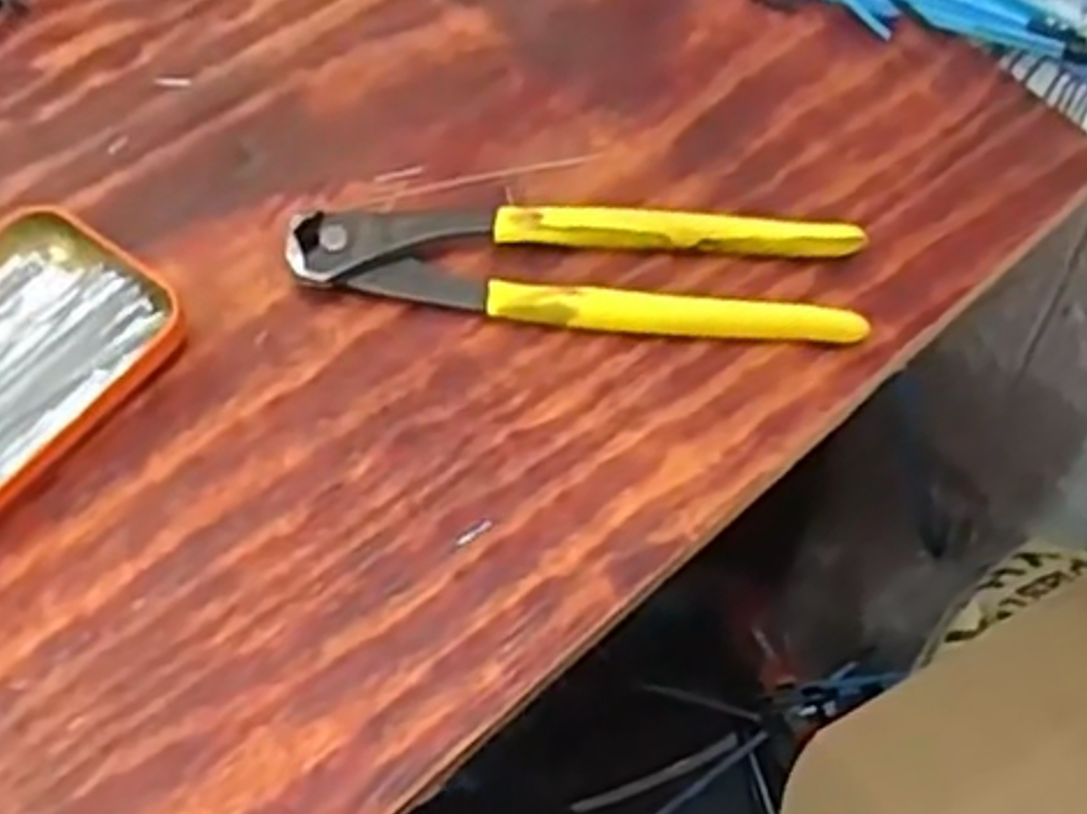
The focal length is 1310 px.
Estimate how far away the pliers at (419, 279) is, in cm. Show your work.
Edge pixels: (290, 271), (851, 310)
True span across the line of sight ≈ 20.2 cm
Span in pixels = √((851 − 290)² + (310 − 271)²) = 562 px
Distance = focal length × true span / span in pixels = 1310 × 20.2 / 562 = 47.1 cm
